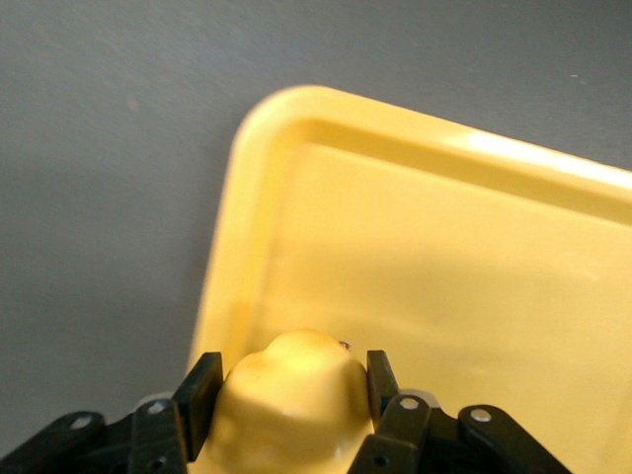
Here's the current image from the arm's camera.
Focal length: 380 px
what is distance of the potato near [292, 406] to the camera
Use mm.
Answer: 129 mm
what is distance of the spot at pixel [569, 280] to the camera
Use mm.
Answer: 228 mm
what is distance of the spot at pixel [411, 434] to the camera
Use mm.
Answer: 97 mm
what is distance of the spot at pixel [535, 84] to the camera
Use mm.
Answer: 209 mm
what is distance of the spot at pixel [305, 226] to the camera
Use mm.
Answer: 212 mm
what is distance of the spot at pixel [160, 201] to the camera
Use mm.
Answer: 208 mm
